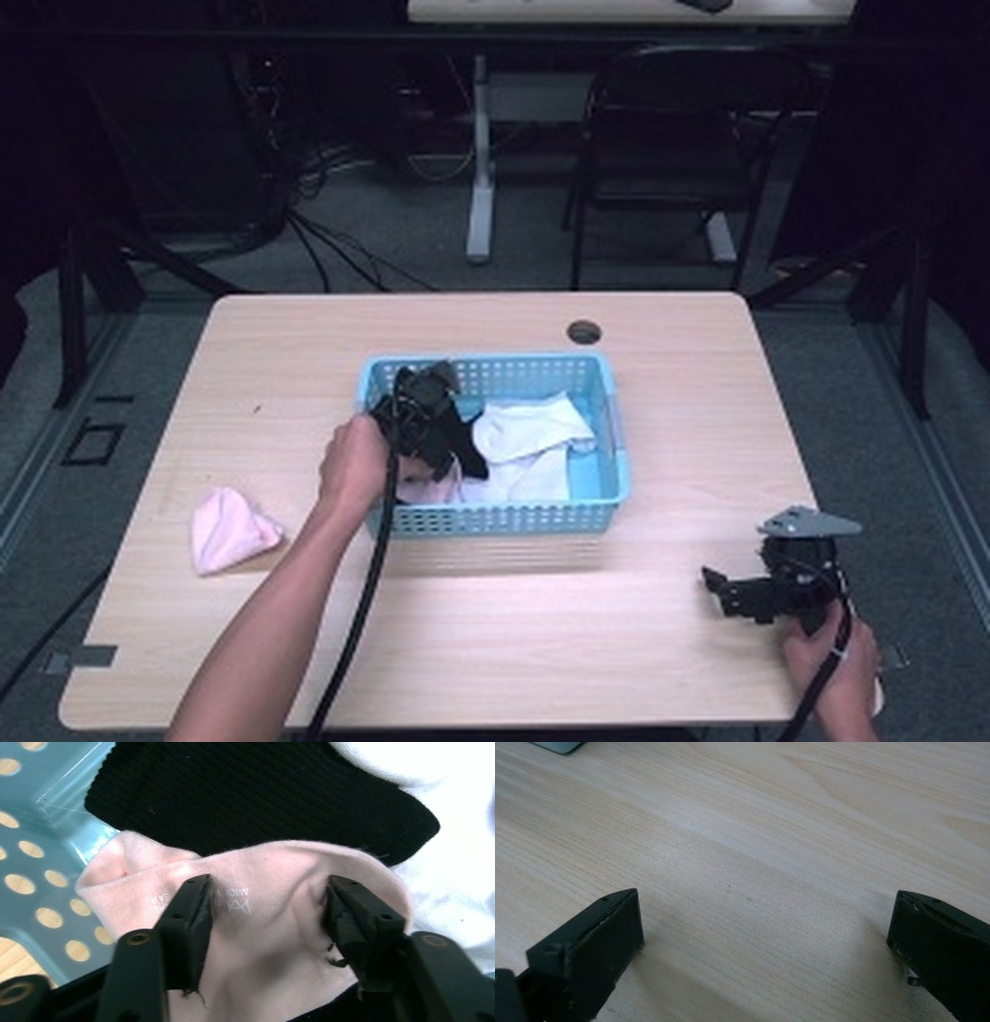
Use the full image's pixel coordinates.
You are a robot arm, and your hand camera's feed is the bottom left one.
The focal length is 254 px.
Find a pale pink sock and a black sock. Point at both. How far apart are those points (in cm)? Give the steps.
Pale pink sock: pixel (145, 878), depth ~ 9.2 cm
Black sock: pixel (257, 794), depth ~ 10.5 cm
Gap across the image ~ 5.4 cm
Depth gap = 10.5 - 9.2 = 1.3 cm
Distance = sqrt(gap across the image**2 + depth gap**2) = sqrt(5.4**2 + 1.3**2) = 5.6 cm
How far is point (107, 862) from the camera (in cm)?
9.6
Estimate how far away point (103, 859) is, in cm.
9.6
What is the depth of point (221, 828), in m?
0.110
